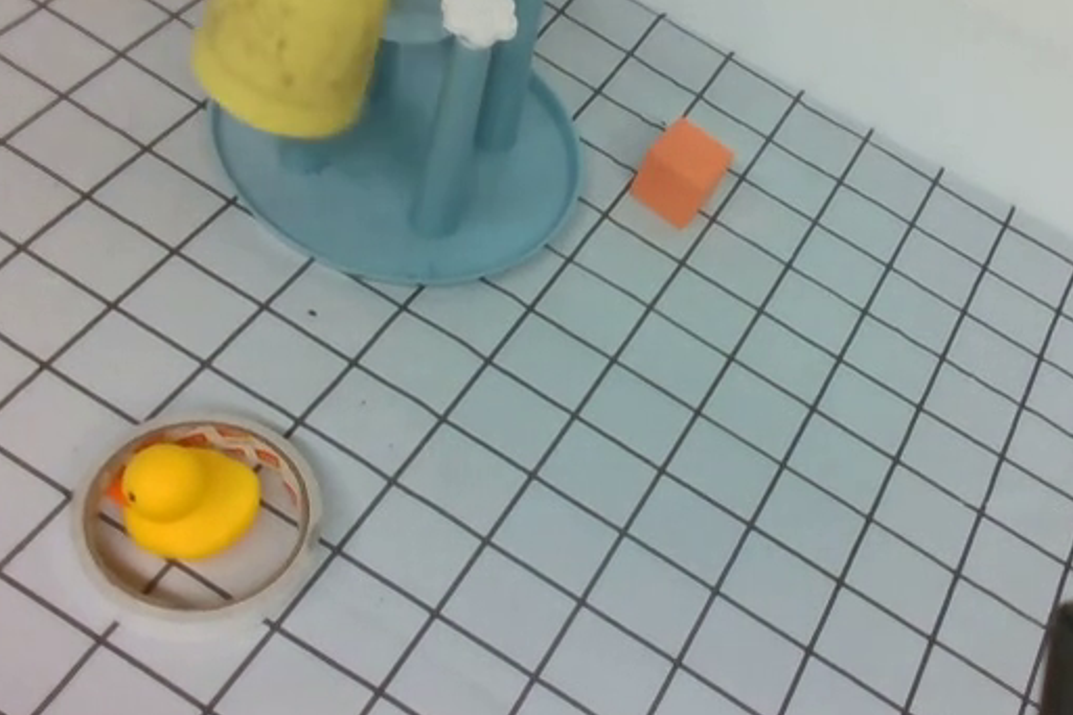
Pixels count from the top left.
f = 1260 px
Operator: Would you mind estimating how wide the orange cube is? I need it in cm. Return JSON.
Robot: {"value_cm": 3.8}
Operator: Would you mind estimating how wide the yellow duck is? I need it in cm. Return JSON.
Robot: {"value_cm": 5.1}
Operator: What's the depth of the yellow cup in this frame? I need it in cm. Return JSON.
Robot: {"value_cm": 49.9}
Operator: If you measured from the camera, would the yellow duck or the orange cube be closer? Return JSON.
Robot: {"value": "yellow duck"}
